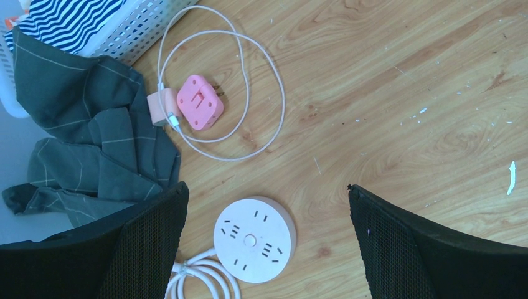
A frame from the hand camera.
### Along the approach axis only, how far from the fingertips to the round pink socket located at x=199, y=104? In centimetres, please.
19.6 centimetres

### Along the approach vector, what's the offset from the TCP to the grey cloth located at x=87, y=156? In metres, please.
0.148 metres

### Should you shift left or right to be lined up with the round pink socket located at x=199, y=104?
left

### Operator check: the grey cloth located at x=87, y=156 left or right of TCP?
left

